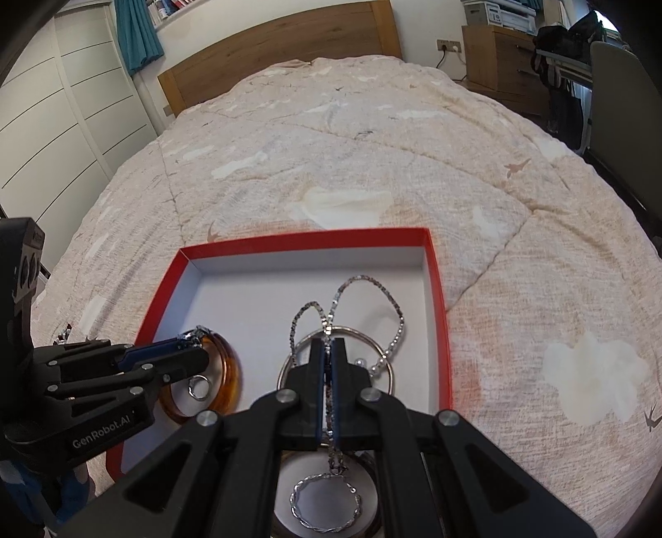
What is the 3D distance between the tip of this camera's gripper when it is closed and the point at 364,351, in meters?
0.03

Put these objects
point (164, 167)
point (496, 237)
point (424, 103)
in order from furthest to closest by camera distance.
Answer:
point (164, 167), point (424, 103), point (496, 237)

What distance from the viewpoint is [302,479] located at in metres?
0.11

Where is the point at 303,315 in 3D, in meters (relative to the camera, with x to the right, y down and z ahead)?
(-0.017, 0.025, 0.174)

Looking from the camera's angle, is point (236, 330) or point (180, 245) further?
point (180, 245)

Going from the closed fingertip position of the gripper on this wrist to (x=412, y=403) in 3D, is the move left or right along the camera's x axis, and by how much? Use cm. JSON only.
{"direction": "right", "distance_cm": 4.6}

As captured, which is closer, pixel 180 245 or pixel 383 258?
pixel 383 258

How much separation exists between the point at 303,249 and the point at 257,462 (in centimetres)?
14.6

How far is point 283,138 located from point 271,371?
1.415ft

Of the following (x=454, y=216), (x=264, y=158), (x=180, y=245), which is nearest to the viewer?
(x=454, y=216)

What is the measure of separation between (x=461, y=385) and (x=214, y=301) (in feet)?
0.63

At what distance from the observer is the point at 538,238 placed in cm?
15.8

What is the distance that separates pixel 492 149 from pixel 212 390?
0.40 meters

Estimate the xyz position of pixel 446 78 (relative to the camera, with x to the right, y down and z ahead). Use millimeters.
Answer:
(419, -707, 615)

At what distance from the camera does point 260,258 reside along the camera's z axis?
192 millimetres

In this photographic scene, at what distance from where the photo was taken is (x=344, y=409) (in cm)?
7.5

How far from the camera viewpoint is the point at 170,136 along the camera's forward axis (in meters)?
0.88

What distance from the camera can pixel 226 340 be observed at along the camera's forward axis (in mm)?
174

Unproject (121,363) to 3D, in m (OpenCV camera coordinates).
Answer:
(-0.132, 0.054, 0.115)

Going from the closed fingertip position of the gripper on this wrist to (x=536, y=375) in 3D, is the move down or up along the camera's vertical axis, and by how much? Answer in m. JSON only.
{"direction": "down", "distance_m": 0.019}

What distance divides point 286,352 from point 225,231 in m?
0.15

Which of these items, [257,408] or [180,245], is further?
[180,245]

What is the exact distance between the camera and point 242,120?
2.165ft

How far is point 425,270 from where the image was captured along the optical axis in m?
0.15

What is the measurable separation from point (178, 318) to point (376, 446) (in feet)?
0.63

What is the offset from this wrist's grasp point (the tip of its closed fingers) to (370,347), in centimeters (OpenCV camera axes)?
(2.5, 0.5, 2.1)

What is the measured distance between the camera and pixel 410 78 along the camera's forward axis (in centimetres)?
60.6
